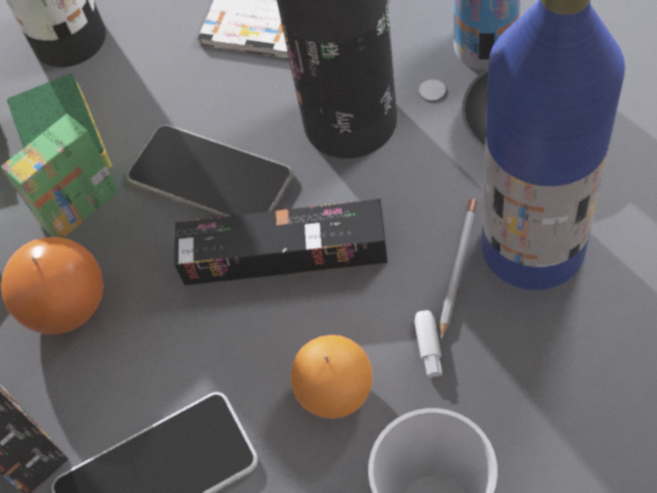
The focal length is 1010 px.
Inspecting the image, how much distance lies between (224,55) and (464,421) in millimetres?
486

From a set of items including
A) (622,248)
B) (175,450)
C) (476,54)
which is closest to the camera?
(175,450)

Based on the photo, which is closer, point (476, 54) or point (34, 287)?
point (34, 287)

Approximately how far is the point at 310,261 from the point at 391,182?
4.46 inches

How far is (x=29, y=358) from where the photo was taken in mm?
856

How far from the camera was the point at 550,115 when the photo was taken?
63.7 centimetres

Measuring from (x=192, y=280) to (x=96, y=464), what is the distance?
0.561 feet

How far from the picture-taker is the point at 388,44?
32.98 inches

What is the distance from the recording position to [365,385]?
767 millimetres

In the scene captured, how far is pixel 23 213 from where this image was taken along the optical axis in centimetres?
93.2

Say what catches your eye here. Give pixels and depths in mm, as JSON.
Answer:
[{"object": "plug", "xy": [428, 342], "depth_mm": 809}, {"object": "phone", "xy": [208, 174], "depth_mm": 922}]

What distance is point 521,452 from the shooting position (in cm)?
76.8

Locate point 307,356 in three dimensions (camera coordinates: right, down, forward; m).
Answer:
(-0.016, 0.083, 0.768)

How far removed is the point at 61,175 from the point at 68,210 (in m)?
0.045

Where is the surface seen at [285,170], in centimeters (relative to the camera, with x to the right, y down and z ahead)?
(-3.8, -6.8, 91.5)

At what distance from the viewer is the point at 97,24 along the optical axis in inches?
39.73

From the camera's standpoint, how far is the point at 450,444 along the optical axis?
2.348 feet
